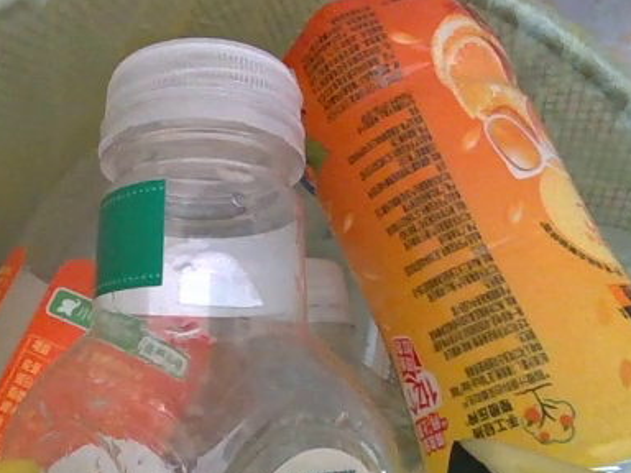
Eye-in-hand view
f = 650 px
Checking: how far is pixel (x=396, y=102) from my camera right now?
15.6 centimeters
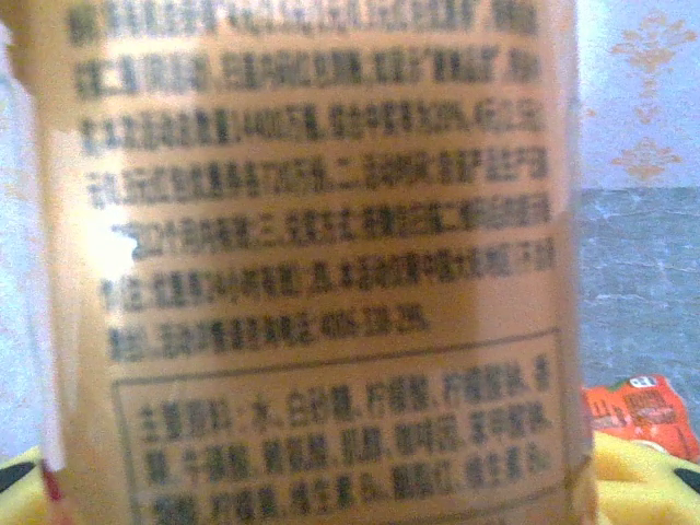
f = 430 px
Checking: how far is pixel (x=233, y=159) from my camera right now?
4.7 centimeters
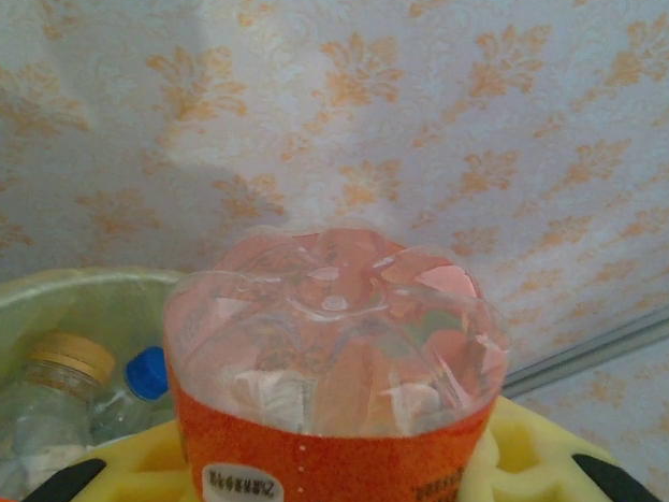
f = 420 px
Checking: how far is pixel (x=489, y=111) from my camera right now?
28.8 centimeters
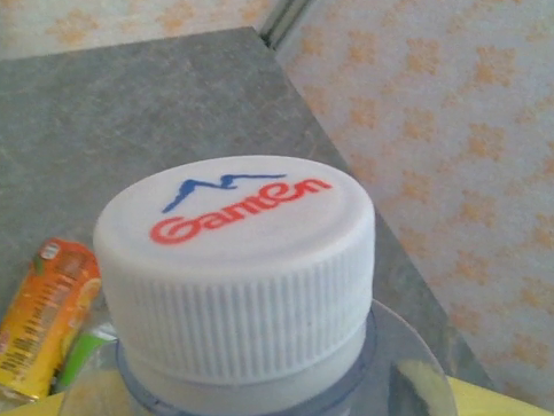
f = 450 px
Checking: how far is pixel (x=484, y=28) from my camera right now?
55.6 centimeters
